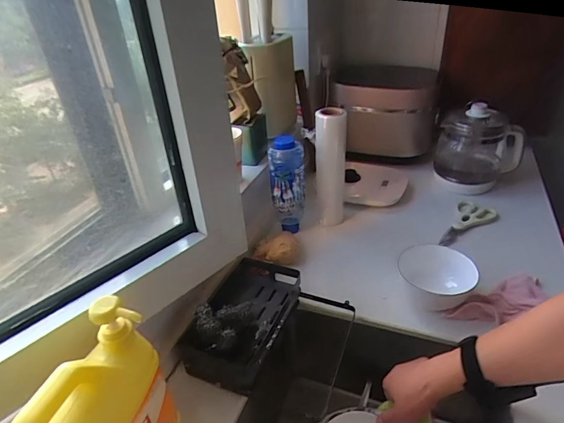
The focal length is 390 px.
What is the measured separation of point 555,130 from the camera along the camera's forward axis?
1.008m

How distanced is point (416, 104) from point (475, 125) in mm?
291

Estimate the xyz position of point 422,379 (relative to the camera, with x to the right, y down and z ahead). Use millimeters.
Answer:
(183, 219, 505)

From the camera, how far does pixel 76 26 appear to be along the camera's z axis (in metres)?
0.522

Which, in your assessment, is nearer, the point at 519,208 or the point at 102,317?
the point at 102,317

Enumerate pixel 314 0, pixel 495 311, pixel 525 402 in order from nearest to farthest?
pixel 525 402, pixel 495 311, pixel 314 0

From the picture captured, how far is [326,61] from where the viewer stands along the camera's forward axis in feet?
3.755

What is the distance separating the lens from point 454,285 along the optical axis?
0.640 metres

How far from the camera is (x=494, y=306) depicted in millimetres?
621

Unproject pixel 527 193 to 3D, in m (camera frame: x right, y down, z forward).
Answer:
(0.573, -0.043, 0.903)

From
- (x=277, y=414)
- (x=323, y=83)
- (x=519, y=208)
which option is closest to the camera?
(x=277, y=414)

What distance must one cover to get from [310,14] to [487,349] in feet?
2.895

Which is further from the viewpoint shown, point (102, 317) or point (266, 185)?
point (266, 185)

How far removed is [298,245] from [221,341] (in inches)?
10.99

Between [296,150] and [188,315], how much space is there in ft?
1.177

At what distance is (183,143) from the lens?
43.7cm

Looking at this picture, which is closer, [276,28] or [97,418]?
[97,418]

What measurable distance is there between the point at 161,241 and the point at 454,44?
973mm

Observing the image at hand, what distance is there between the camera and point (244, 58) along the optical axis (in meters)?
0.797

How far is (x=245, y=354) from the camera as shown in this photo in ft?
1.772

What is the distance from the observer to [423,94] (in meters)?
1.118

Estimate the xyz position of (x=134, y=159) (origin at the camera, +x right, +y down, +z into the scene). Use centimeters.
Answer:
(-23.9, -8.4, 62.4)

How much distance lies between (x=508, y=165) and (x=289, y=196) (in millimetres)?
588
